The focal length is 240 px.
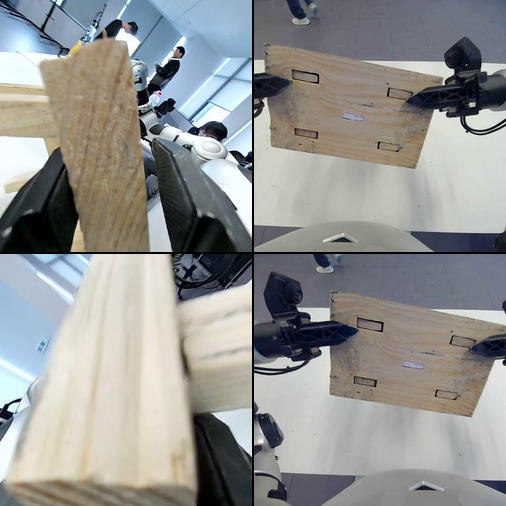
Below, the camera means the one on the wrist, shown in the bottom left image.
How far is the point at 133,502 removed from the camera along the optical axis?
0.05 meters

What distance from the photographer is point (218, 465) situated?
0.06 m

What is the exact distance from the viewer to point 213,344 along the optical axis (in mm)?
62

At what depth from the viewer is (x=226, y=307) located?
69mm
